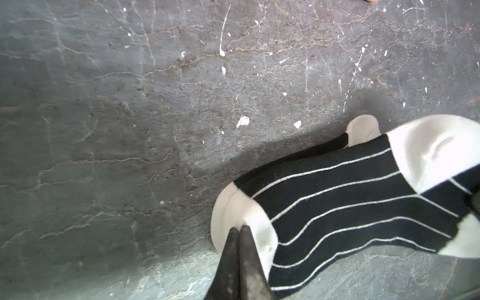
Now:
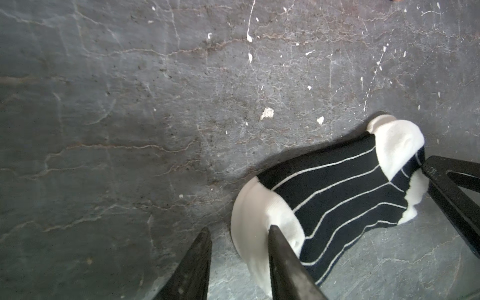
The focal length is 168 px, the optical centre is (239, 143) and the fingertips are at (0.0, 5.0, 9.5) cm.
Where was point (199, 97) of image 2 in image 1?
[175, 111]
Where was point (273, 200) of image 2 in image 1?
[252, 209]
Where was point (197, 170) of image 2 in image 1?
[176, 178]
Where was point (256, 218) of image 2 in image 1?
[235, 222]
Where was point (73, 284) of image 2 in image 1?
[66, 284]
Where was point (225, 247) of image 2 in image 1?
[206, 248]
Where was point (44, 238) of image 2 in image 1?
[40, 244]
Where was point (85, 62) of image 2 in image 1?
[70, 88]
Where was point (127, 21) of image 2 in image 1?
[106, 48]
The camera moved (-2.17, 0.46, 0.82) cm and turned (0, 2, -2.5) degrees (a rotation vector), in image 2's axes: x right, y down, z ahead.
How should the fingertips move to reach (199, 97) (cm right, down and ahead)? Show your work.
Same point in image 1: (175, 111)
Lens distortion: small
With the camera's turn undone = (175, 111) rotated by (0, -2, 2.5) degrees = (170, 108)
Shift in x = 170 - 199 = -29 px
Pixels from centre = 170 - 239 = -69 px
Depth = (focal length · move right - pixels from centre · move ahead) / shift = (168 · (-2.17) - (-69) · 0.82) / (-29) = (-364.56 - (-56.58)) / (-29) = -307.98 / (-29) = 10.6 cm
Right of the camera ≈ -2.5 cm
Down from the camera ≈ -2.7 cm
From the fingertips = (right, down, depth) - fingertips = (-2.5, -2.7, 10.6) - (0.0, 5.0, 9.5) = (-2.5, -7.7, 1.1) cm
Would closing now pinch that exact spot? no
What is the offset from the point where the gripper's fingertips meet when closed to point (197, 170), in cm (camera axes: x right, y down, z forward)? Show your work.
Same point in image 1: (176, 178)
Lens distortion: small
With the camera's turn undone = (176, 178) rotated by (0, -2, 2.5) degrees = (168, 176)
Shift in x = 168 - 197 = -29 px
Pixels from centre = 168 - 239 = -71 px
Depth = (focal length · move right - pixels from centre · move ahead) / shift = (168 · (-2.17) - (-71) · 0.82) / (-29) = (-364.56 - (-58.22)) / (-29) = -306.34 / (-29) = 10.6 cm
Right of the camera = (x - centre x) · depth / focal length = (197 - 239) · 10.6 / 168 = -2.6 cm
Down from the camera = (y - centre y) · depth / focal length = (170 - 143) · 10.6 / 168 = 1.7 cm
From the fingertips = (right, down, depth) - fingertips = (-2.6, 1.7, 10.6) - (0.0, 5.0, 9.5) = (-2.6, -3.3, 1.1) cm
Would closing now pinch that exact spot? no
